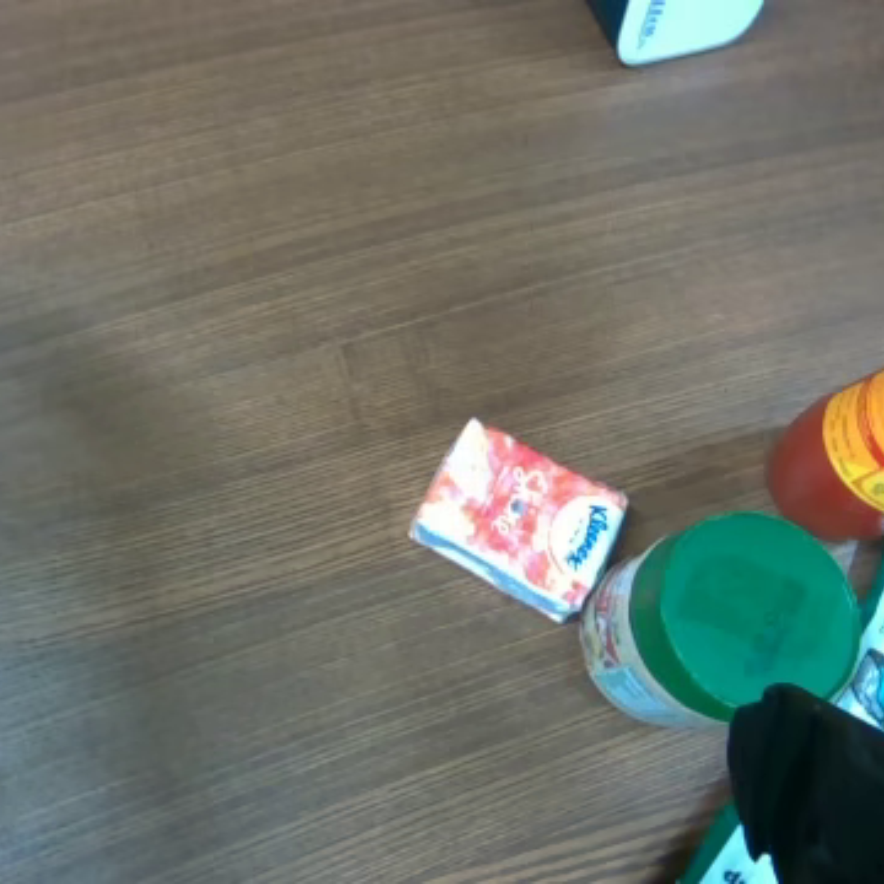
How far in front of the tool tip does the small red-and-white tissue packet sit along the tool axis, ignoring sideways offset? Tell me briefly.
Around 200 millimetres forward.
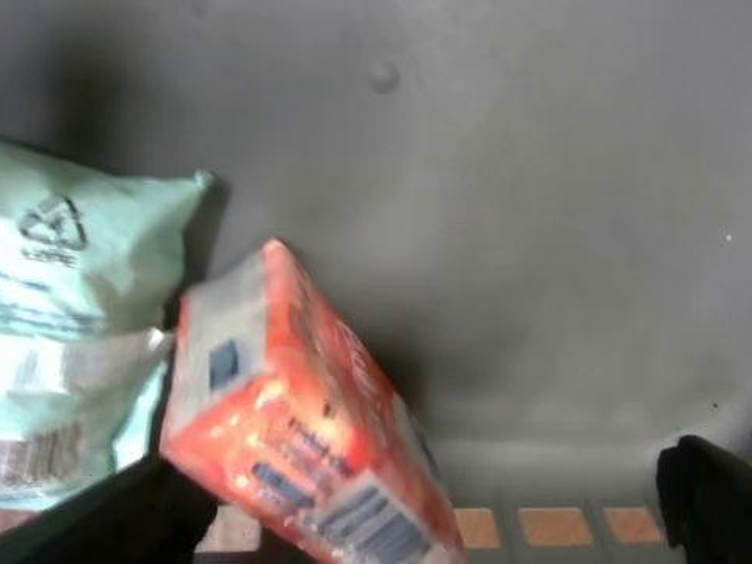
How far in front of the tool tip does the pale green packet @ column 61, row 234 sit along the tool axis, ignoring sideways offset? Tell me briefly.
Around 11 millimetres forward.
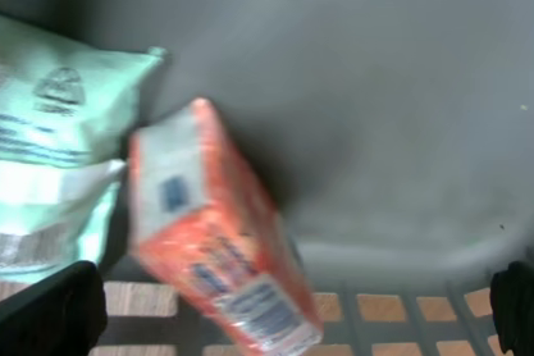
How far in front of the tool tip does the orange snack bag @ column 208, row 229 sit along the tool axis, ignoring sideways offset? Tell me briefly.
Around 7 millimetres forward.
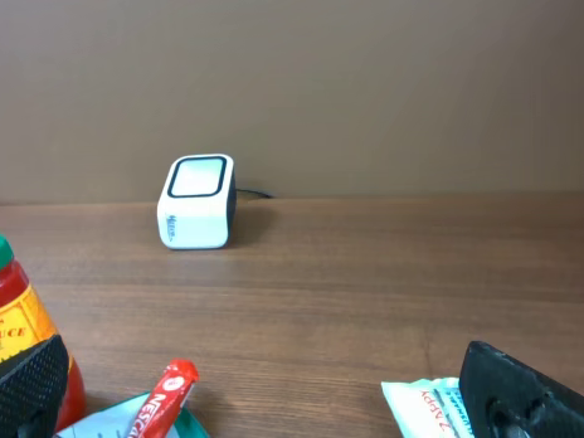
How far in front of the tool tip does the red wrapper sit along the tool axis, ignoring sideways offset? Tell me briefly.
Around 119 millimetres forward.
